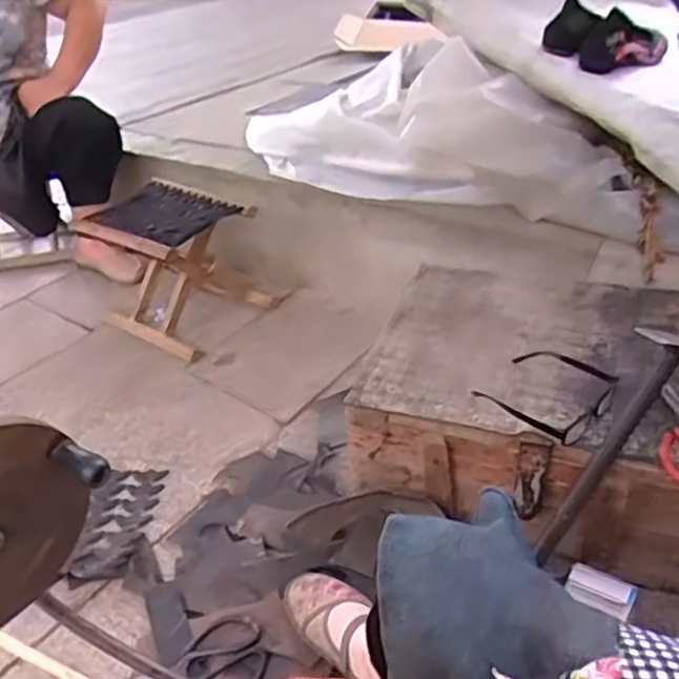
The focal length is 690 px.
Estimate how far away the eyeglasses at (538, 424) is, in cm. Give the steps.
Edges: (471, 392), (618, 378)
Actual size: about 19.4 cm
Size in pixels = sqrt((618 - 471)^2 + (392 - 378)^2) = 148 px
Distance = focal length * actual size / size in pixels = 690 * 19.4 / 148 = 90.4 cm
